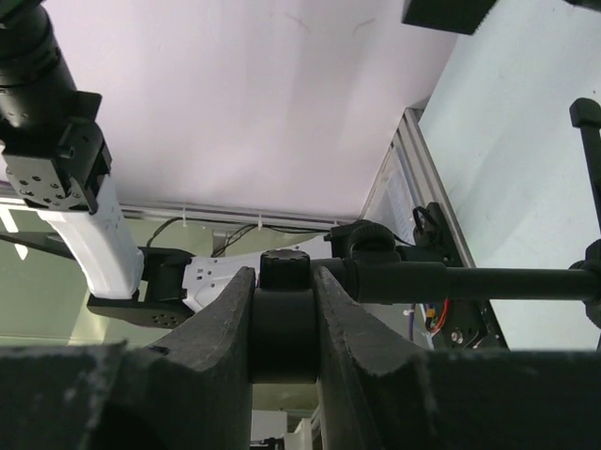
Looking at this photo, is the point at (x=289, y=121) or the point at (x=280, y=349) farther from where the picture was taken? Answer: point at (x=289, y=121)
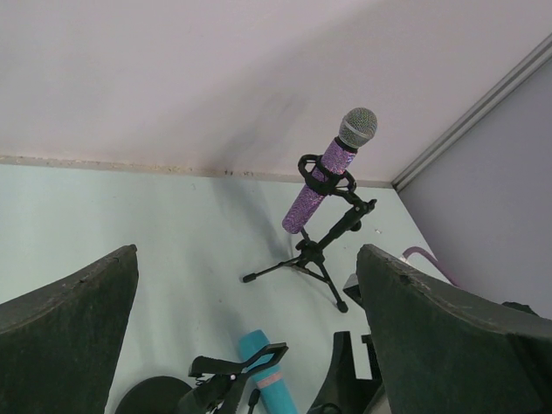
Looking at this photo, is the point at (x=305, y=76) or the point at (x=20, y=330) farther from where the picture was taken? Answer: point at (x=305, y=76)
